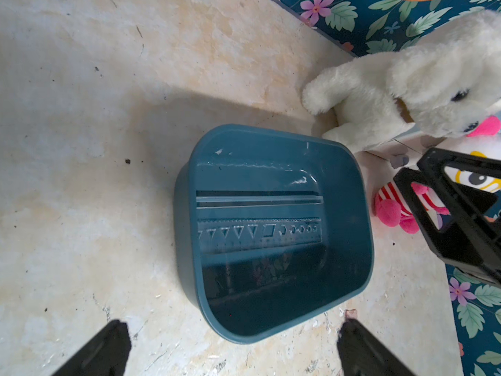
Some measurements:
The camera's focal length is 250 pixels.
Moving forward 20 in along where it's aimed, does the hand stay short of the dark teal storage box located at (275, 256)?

No

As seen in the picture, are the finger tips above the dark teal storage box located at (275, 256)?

No

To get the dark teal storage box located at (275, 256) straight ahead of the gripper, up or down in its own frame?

Down

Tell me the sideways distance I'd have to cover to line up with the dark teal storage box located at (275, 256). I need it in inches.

1.7 in to the right

